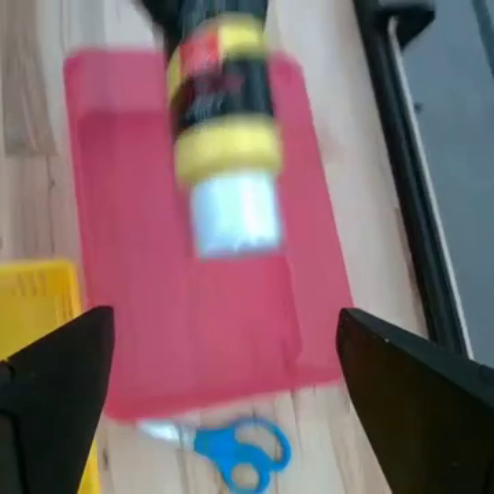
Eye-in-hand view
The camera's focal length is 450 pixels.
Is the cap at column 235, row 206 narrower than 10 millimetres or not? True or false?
false
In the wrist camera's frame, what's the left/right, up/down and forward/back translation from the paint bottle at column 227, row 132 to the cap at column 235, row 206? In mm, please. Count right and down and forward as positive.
(2, 21, 1)
